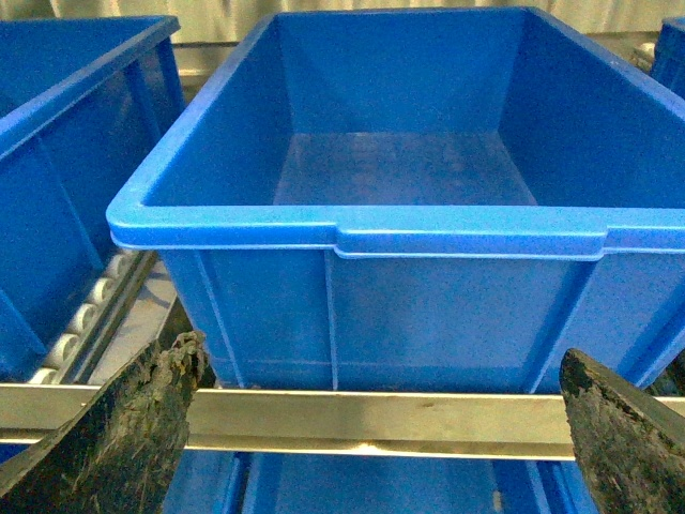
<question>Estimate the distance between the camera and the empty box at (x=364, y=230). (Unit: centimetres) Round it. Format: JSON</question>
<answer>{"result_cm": 19}</answer>
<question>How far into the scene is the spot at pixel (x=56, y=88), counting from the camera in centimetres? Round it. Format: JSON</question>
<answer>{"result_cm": 35}</answer>
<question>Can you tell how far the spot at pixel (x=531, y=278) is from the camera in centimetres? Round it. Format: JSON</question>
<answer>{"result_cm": 22}</answer>
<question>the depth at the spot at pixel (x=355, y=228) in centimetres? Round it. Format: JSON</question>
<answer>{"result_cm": 19}</answer>
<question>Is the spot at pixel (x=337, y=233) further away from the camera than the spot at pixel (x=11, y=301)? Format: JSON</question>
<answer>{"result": false}</answer>
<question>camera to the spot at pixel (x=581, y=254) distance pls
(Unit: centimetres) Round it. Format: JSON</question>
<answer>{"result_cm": 19}</answer>
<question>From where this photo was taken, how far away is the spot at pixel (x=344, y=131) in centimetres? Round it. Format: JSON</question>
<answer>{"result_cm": 65}</answer>
